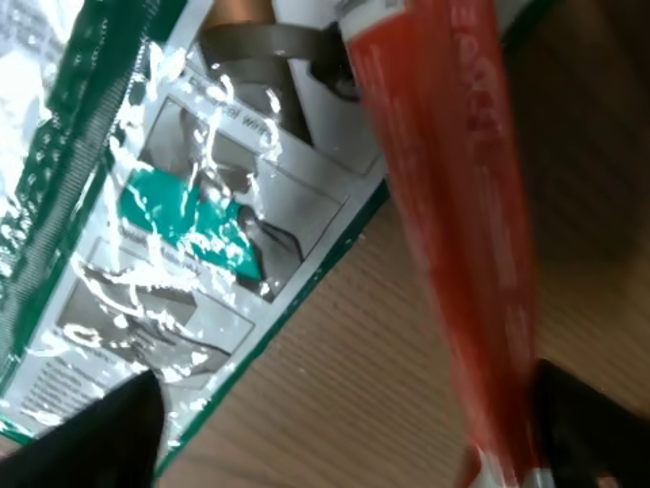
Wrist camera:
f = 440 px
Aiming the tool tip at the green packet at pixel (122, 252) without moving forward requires 0.061 metres left and 0.017 metres up.
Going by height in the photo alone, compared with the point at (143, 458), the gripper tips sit higher.
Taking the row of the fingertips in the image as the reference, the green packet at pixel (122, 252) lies above it.
